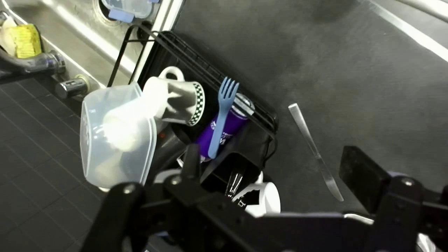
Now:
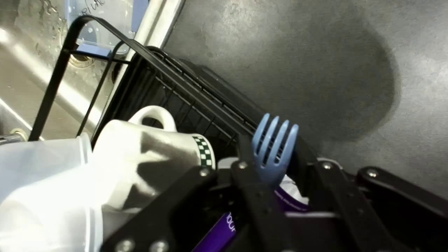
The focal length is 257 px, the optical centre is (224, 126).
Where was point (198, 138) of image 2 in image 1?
[195, 84]
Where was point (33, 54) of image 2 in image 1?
[73, 14]
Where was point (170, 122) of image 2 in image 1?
[181, 76]
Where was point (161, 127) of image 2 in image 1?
[176, 79]
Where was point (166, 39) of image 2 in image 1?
[176, 21]
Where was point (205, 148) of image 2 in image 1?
[199, 90]
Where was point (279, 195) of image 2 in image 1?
[232, 112]
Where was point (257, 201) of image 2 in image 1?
on the gripper
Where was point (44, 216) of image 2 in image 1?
[128, 121]
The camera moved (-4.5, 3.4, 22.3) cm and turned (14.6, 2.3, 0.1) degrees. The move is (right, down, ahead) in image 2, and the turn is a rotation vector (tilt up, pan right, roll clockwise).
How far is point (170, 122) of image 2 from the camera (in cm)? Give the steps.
Match in image 1: (181, 76)
Lens distortion: small
Without the rotation = (181, 76) rotated by (-14.6, -2.3, -0.1) degrees = (171, 142)
Shift in y = 142 - 122 = 20 px
Pixels from centre = 142 - 126 = 16 px
Depth = (focal length * move down - pixels from centre * move ahead) / shift = (257 * 3.4 - 16 * 22.3) / 20 = (873.8 - 356.8) / 20 = 517 / 20 = 25.9 cm
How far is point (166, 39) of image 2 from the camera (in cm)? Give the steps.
Match in image 1: (176, 21)
Lens distortion: small
Without the rotation = (176, 21) rotated by (-14.6, -2.3, -0.1) degrees = (169, 91)
Shift in y = 91 - 39 = 52 px
Pixels from centre = 91 - 126 = -35 px
Depth = (focal length * move down - pixels from centre * move ahead) / shift = (257 * 3.4 - (-35) * 22.3) / 52 = (873.8 - (-780.5)) / 52 = 1654.3 / 52 = 31.8 cm
